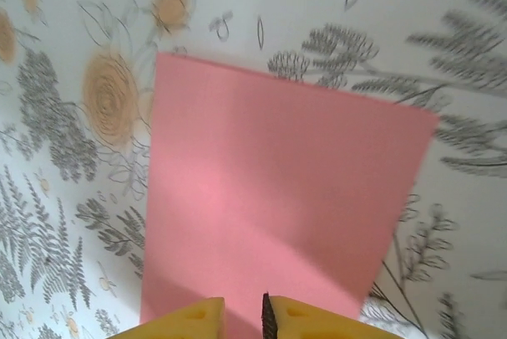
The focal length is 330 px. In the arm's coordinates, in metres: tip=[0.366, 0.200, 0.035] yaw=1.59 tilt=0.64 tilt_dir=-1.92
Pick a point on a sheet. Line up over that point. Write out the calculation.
Sheet: pixel (281, 196)
Spot straight below the gripper: (285, 276)
Gap right in the image ≈ -0.001 m
Gap up in the image ≈ 0.028 m
Image right, in the arm's axes = (cos(yaw), sin(yaw)) = (cos(1.59), sin(1.59)) = (-0.019, 1.000)
Image up, in the arm's axes = (-sin(yaw), cos(yaw)) = (-1.000, -0.019)
Move = gap right × image right + gap up × image up = -0.001 × (-0.019, 1.000) + 0.028 × (-1.000, -0.019) = (-0.028, -0.002) m
New position = tip + move = (0.366, 0.200) + (-0.028, -0.002) = (0.338, 0.198) m
Distance to move = √((-0.028)² + (-0.002)²) = 0.028 m
Lined up to begin with (within 0.02 m)? 0.028 ≥ 0.02, so no
